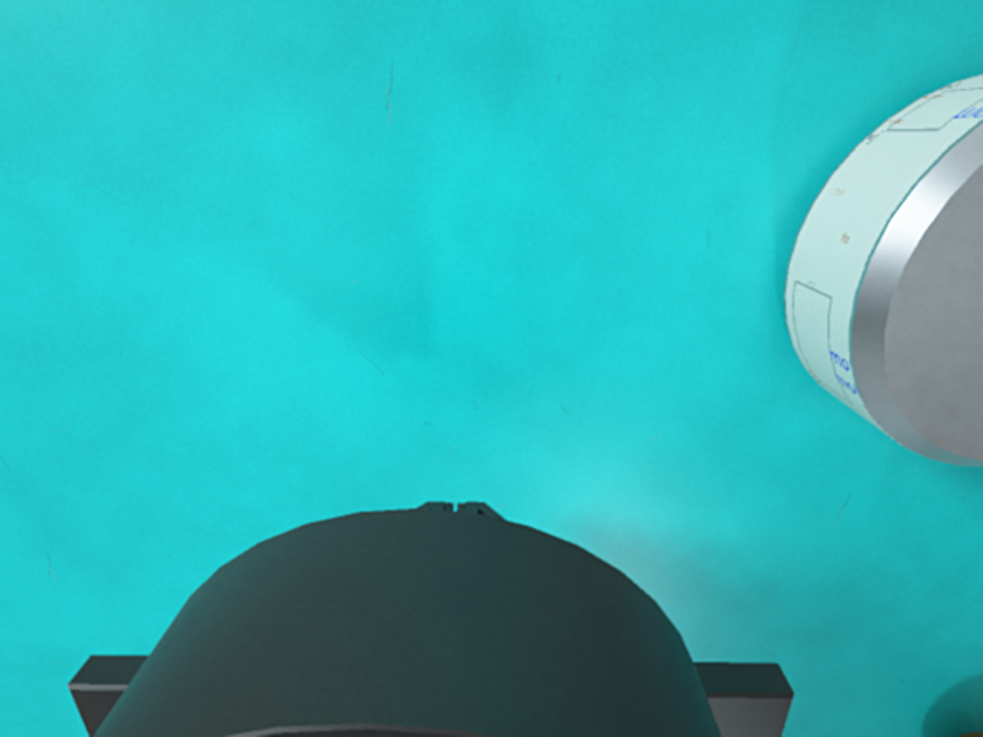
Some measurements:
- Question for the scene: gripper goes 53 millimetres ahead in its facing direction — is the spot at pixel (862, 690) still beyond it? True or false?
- false
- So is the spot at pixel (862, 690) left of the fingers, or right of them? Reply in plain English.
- In the photo, the spot at pixel (862, 690) is found to the right of the gripper.
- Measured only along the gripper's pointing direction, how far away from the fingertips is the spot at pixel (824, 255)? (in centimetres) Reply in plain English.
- For the fingertips to be even with the spot at pixel (824, 255), the arm must advance 1.3 centimetres.
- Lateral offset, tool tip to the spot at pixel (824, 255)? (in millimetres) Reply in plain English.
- The off-center distance of the spot at pixel (824, 255) from the gripper centerline is 83 millimetres right.
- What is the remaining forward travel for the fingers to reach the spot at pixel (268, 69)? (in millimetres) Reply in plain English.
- The gripper's remaining advance to be level with the spot at pixel (268, 69) is 24 millimetres.
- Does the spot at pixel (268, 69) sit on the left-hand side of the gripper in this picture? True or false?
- true
